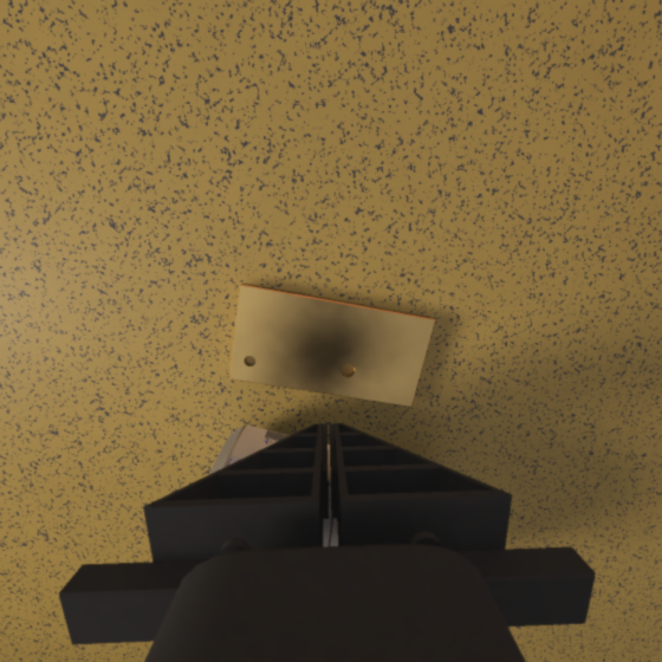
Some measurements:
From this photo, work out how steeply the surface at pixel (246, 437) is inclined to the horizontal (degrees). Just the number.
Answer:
83
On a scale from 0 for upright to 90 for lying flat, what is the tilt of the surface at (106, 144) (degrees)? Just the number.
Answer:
90
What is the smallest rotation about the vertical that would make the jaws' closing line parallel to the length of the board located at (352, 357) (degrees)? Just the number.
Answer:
11
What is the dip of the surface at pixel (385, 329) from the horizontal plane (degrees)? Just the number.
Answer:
0
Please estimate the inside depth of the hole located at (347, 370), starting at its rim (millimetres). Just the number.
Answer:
4
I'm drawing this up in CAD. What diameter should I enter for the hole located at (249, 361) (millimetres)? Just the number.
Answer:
5
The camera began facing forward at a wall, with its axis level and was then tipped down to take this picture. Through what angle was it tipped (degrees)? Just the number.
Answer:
76
